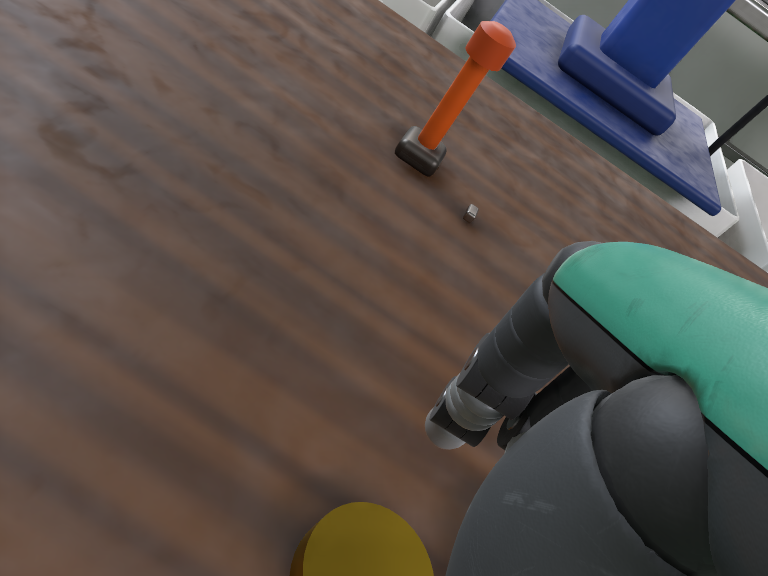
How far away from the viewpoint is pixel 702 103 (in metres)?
3.081

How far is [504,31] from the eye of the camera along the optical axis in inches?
15.54

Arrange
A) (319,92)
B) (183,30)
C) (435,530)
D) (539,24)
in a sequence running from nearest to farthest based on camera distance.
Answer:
1. (435,530)
2. (183,30)
3. (319,92)
4. (539,24)

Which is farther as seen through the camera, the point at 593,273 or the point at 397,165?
the point at 397,165

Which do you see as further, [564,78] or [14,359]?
[564,78]

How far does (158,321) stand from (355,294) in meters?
0.111

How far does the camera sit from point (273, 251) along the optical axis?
33.4 cm

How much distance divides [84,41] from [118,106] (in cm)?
5.9

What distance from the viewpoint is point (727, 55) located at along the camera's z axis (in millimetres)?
2924

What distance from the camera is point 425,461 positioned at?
0.294m

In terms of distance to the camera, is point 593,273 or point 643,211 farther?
point 643,211

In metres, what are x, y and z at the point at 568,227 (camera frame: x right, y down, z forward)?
(0.156, -0.051, 0.514)

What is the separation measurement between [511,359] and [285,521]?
12.4 centimetres

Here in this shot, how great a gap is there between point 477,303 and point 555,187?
21.2 cm

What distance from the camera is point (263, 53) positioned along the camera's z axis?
457 millimetres

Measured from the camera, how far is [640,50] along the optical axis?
1003 mm

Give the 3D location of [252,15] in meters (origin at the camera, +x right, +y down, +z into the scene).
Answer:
(-0.105, -0.217, 0.485)

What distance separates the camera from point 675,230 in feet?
2.033

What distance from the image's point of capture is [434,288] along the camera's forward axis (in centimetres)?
37.9

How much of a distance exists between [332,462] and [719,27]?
3322 mm

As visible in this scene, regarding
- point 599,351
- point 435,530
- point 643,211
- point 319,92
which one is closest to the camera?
point 599,351

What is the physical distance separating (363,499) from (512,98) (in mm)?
490

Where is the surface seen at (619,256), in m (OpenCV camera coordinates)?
(0.051, -0.007, 0.131)
